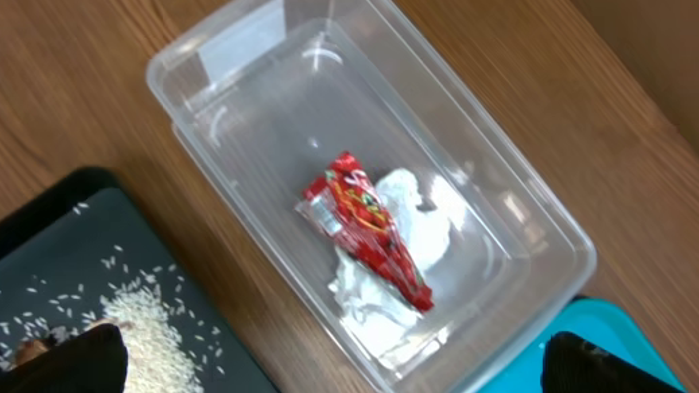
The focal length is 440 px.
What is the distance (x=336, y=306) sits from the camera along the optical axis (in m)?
0.387

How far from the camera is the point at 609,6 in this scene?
0.456 metres

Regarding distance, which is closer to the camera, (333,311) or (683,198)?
(333,311)

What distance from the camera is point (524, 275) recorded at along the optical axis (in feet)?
1.369

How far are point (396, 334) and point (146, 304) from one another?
0.712 ft

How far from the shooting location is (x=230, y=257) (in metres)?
0.384

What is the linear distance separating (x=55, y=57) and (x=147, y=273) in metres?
0.219

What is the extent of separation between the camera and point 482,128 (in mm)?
340

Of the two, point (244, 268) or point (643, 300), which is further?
point (643, 300)

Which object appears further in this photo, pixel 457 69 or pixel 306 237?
pixel 457 69

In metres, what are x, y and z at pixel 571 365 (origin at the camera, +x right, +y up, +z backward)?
(0.044, -0.033, -0.087)

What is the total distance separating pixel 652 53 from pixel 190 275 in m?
0.500

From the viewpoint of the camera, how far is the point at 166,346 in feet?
1.177

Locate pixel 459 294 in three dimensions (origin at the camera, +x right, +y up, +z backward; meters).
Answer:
(0.102, -0.090, -0.407)

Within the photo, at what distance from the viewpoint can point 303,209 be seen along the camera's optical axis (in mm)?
354

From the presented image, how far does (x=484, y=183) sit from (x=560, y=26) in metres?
0.225

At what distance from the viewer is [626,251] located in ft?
1.463

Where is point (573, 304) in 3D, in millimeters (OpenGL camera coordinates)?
(210, -102, -416)

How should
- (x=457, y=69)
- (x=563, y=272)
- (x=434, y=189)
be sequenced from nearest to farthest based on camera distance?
(x=563, y=272)
(x=434, y=189)
(x=457, y=69)

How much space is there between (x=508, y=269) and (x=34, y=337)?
1.360 ft

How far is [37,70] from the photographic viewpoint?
0.386 meters

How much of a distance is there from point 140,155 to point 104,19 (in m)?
0.140

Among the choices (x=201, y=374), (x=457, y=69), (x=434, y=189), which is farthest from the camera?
(x=457, y=69)
